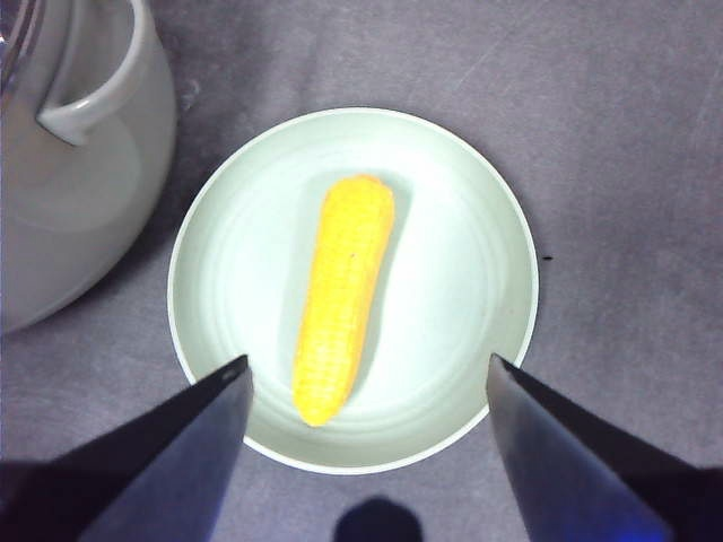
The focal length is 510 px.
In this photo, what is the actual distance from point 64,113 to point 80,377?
0.553ft

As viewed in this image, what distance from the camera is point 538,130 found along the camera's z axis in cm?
31.2

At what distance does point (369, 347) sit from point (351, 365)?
0.105 feet

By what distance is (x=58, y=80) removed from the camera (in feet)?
0.666

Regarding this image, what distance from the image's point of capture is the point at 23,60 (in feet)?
0.629

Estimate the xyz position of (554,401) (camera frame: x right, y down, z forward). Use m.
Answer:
(0.036, 0.026, 0.100)

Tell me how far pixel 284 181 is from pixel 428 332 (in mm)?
125

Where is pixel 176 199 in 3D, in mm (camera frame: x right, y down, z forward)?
(-122, -44, 322)

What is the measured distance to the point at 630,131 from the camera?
30.7 centimetres

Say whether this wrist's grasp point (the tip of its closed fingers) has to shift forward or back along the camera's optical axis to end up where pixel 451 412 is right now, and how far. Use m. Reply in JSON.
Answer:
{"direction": "forward", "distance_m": 0.134}

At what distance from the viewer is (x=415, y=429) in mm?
269

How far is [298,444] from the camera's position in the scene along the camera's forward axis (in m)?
0.267

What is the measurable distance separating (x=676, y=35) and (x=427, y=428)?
28.5cm

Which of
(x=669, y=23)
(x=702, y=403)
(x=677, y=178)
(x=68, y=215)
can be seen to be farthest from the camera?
(x=669, y=23)

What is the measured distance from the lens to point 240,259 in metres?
0.303

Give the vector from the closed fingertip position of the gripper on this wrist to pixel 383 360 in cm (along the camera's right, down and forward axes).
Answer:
(0.7, 2.6, 15.3)

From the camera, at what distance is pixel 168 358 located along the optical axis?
0.985 ft

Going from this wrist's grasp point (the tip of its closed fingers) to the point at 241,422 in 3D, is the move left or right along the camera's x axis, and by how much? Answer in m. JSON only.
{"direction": "left", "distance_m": 0.026}

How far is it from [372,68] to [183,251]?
166mm

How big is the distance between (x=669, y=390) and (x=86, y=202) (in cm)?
31.2

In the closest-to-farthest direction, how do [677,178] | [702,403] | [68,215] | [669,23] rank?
1. [68,215]
2. [702,403]
3. [677,178]
4. [669,23]

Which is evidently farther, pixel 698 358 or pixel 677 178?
pixel 677 178

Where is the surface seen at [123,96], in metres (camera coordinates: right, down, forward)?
(-0.100, -0.070, 0.208)

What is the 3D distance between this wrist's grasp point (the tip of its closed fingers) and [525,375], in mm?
41

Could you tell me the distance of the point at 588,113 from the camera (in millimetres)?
312

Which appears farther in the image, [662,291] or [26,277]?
[662,291]

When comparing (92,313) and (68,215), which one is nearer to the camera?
(68,215)
